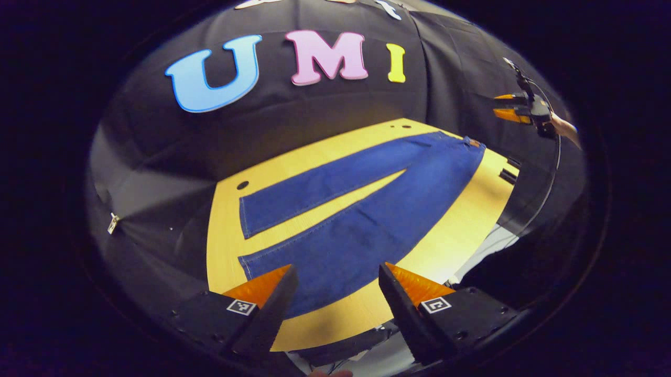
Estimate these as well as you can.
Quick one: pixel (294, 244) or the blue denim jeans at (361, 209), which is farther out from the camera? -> The blue denim jeans at (361, 209).
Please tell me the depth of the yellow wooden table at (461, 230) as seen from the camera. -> Roughly 27.7 cm.
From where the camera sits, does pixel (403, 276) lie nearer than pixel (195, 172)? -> Yes.
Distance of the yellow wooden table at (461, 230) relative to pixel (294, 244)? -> Roughly 36.1 cm.
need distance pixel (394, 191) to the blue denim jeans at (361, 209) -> Roughly 10.7 cm.
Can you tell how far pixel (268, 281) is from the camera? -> Roughly 10.3 cm.
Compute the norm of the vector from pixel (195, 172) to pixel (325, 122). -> Roughly 60.0 cm.
